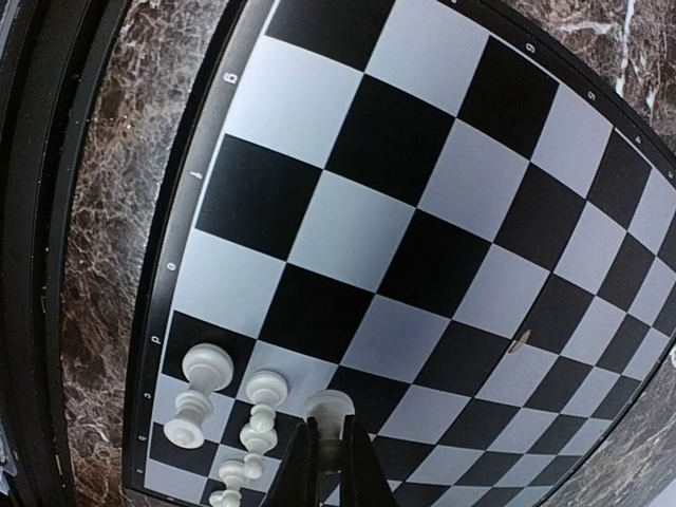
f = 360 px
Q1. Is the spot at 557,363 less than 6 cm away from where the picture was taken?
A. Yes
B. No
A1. B. No

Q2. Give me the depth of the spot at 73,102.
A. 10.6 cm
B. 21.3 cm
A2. A. 10.6 cm

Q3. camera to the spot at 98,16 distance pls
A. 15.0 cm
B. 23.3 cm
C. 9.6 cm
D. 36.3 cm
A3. C. 9.6 cm

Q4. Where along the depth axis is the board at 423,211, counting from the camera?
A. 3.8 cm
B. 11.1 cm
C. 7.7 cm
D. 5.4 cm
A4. B. 11.1 cm

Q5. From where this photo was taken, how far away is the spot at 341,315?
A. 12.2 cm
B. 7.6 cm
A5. A. 12.2 cm

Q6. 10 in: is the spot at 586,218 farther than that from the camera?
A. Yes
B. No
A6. B. No

